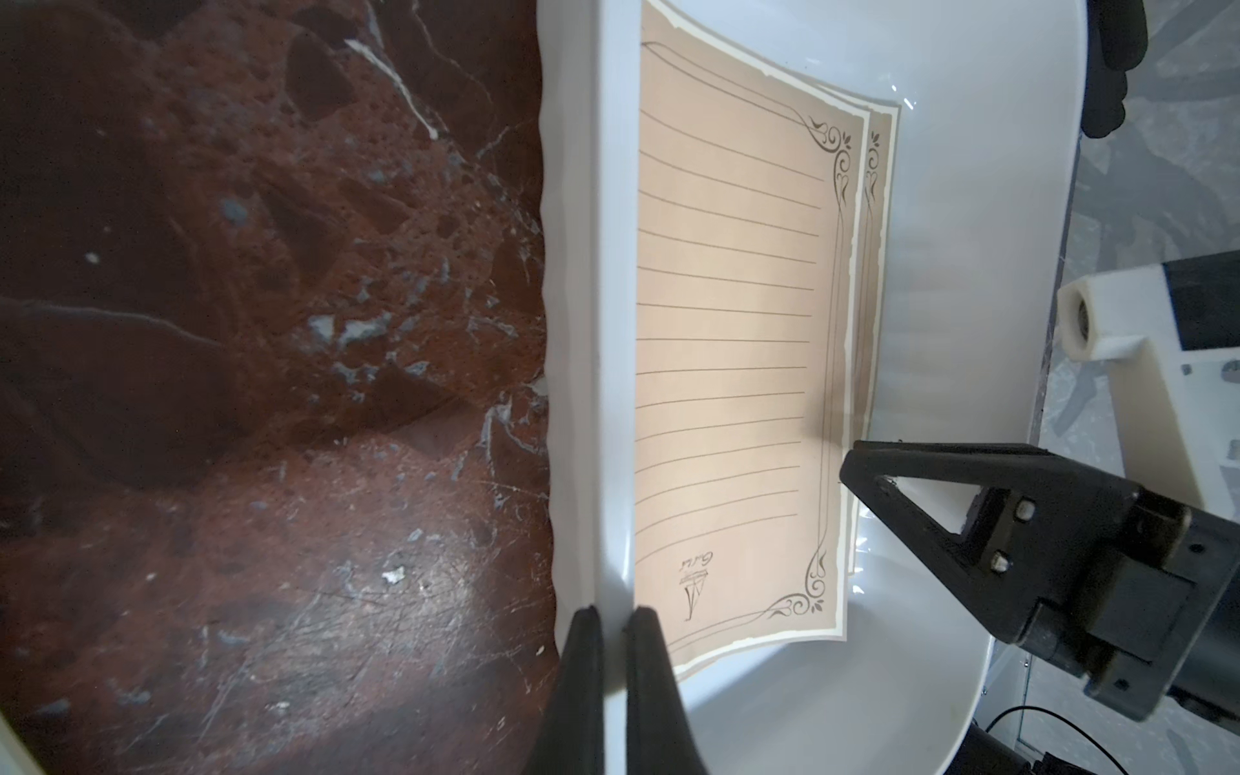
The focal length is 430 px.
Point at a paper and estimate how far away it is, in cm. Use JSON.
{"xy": [759, 224], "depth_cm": 18.9}
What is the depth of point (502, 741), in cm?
16.4
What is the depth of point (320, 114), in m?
0.109
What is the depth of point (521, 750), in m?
0.169
